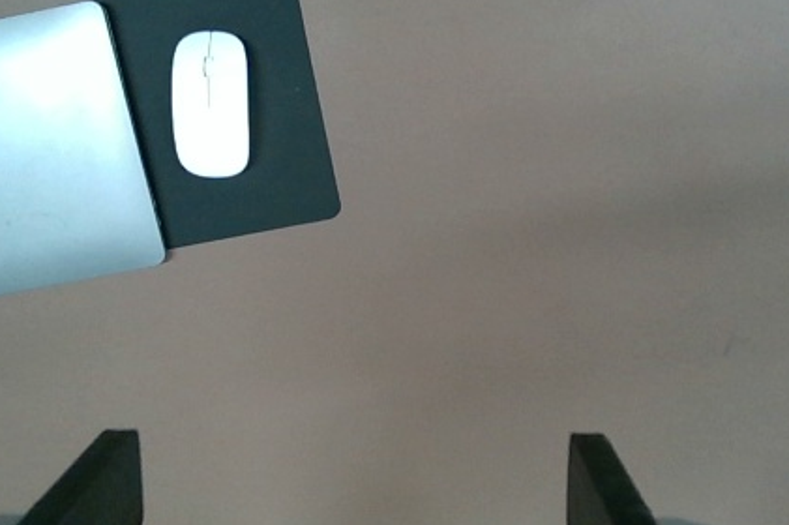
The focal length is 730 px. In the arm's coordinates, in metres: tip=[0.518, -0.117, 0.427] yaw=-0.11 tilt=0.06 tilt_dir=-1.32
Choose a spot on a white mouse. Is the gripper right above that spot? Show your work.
White mouse: pixel (212, 135)
Where the gripper would land: (375, 195)
Error right in the image ≈ -0.125 m
Error up in the image ≈ 0.053 m
Image right, in the arm's axes = (cos(yaw), sin(yaw)) = (cos(-0.11), sin(-0.11)) = (0.994, -0.110)
Image up, in the arm's axes = (-sin(yaw), cos(yaw)) = (0.110, 0.994)
Move = error right × image right + error up × image up = -0.125 × (0.994, -0.110) + 0.053 × (0.110, 0.994) = (-0.118, 0.066) m
Target = tip + move = (0.518, -0.117) + (-0.118, 0.066) = (0.400, -0.051) m
Length of the move = √((-0.118)² + 0.066²) = 0.135 m
Lined up (within 0.02 m)? 0.135 ≥ 0.02, so no
